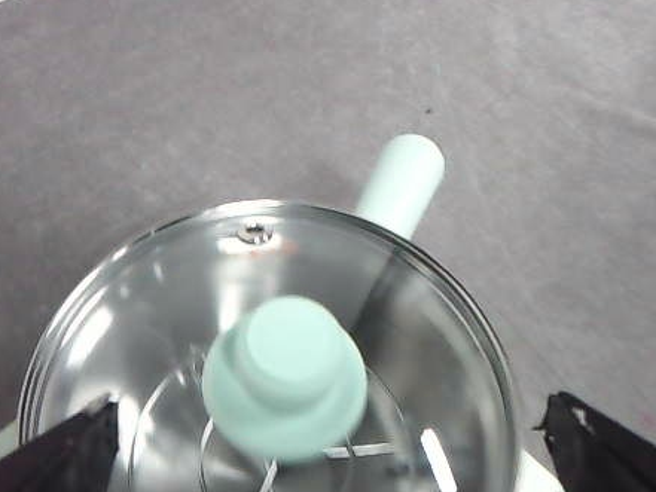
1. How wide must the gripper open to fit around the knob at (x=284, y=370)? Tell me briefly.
Close to 1.9 in.
